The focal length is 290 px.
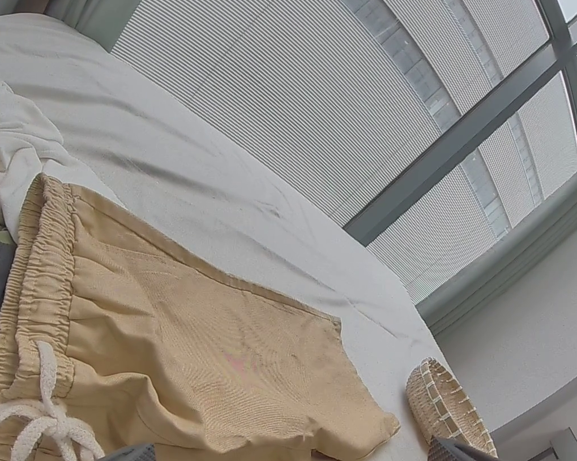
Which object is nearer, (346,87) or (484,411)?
(346,87)

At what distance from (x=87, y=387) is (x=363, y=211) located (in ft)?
4.951

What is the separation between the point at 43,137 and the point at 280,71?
3.395ft

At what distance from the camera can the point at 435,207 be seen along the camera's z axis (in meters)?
1.468

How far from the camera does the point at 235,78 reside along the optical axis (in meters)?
1.098

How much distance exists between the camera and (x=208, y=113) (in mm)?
1138

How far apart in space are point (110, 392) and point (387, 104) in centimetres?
142.1

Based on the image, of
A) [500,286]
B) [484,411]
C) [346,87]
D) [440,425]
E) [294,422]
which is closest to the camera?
[294,422]

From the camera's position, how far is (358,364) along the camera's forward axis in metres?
0.462

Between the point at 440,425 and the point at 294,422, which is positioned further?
the point at 440,425

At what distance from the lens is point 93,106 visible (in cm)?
46.9

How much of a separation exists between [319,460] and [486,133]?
155.1cm

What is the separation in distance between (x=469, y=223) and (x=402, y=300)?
75.2cm

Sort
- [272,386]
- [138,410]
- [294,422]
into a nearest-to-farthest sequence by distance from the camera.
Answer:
[138,410] → [294,422] → [272,386]

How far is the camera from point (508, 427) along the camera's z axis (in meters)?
1.317

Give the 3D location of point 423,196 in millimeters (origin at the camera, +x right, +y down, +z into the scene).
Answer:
(674, -189, 1423)

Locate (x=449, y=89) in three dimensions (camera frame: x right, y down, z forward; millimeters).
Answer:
(748, -698, 1268)

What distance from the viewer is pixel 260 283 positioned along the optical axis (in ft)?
1.421

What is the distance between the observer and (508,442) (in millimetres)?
1509

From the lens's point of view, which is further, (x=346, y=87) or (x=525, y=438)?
(x=525, y=438)

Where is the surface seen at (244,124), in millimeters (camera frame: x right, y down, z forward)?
(-176, -435, 1193)

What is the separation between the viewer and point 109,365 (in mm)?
134

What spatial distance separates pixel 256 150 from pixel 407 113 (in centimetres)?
71.1
